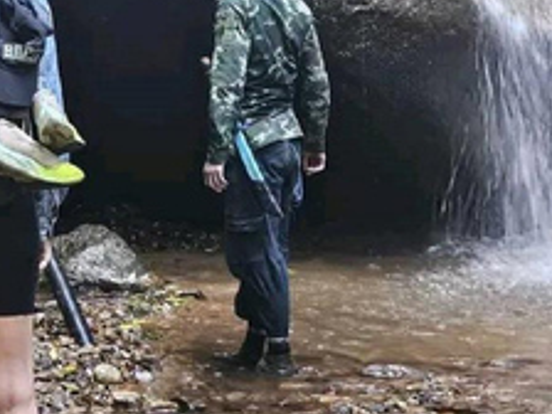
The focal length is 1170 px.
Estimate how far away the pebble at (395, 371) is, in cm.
609.0
